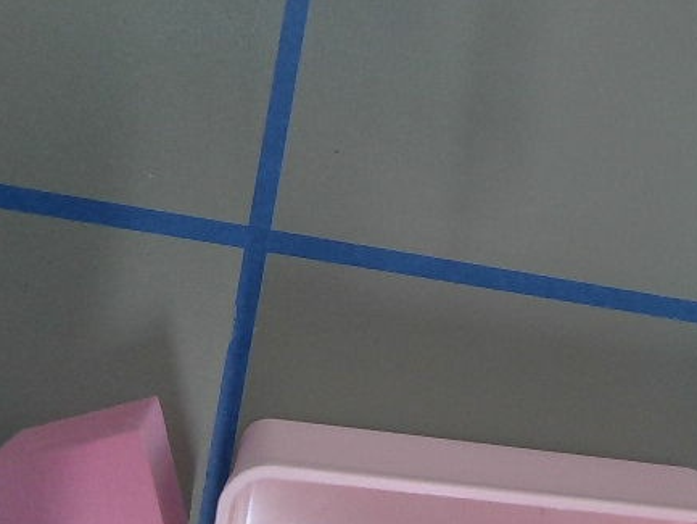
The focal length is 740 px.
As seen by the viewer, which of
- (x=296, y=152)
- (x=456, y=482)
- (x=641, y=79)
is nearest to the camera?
(x=456, y=482)

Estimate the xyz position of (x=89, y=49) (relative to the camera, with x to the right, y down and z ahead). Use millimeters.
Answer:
(-109, -89, 311)

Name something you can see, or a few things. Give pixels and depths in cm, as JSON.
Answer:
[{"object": "pink cube", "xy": [81, 510], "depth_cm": 26.0}]

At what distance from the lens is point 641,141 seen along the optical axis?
35.1 centimetres

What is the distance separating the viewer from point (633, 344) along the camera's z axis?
1.166 feet

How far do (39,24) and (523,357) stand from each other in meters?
0.257

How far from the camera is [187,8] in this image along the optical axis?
317 mm

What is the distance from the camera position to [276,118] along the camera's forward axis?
1.065 feet

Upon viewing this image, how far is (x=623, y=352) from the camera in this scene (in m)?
0.355

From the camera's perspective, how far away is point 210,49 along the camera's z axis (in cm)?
31.9

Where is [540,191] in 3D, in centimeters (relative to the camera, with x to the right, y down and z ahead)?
(8.8, -3.3, 34.5)

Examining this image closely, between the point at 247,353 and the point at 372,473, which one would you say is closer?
the point at 372,473

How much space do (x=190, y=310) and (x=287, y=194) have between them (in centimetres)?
6.6

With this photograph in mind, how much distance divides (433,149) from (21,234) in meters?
0.182

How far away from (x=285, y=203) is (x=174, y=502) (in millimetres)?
134

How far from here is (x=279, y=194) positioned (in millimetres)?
326

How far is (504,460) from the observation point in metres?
0.310
